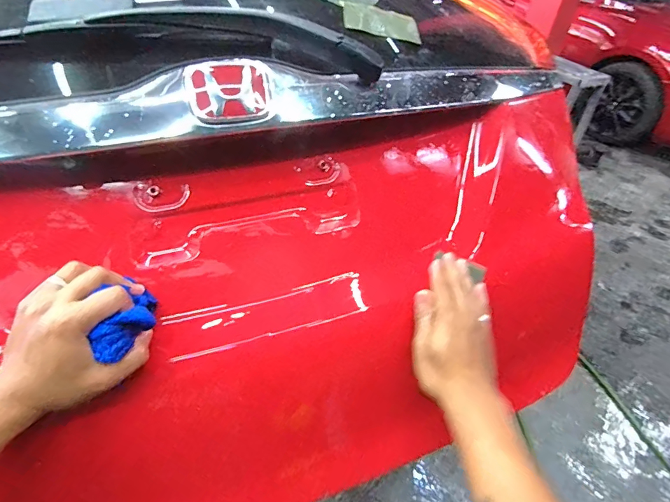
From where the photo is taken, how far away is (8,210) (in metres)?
0.421

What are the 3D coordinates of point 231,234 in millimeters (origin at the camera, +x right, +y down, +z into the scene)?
(-125, -22, 483)

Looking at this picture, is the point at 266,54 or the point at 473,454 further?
the point at 266,54

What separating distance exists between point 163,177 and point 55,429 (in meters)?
0.280

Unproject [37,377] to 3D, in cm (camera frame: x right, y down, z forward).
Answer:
(-25.1, 10.5, 34.6)

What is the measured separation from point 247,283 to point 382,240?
0.603ft

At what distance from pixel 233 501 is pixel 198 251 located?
28.2 centimetres

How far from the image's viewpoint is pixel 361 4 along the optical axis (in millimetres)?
590

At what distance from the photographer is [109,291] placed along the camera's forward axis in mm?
372

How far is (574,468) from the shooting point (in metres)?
1.495

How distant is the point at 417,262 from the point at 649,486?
5.129ft

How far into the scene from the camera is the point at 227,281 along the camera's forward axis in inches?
18.75

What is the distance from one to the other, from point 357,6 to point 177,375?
56.9 centimetres

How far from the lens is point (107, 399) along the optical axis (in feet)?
1.384

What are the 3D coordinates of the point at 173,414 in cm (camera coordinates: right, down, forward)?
(-17.6, 17.6, 45.0)

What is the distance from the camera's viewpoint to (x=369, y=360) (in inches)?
20.34

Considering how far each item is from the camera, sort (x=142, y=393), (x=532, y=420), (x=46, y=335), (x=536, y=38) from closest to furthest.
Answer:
(x=46, y=335) < (x=142, y=393) < (x=536, y=38) < (x=532, y=420)

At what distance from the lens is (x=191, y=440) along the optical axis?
461 mm

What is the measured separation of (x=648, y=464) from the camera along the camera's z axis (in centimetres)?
152.1

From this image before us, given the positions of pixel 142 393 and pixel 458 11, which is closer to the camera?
pixel 142 393

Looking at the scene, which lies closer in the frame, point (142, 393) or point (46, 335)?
point (46, 335)

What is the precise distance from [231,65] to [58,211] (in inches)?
9.95

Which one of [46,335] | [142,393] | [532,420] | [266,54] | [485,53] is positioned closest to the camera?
[46,335]
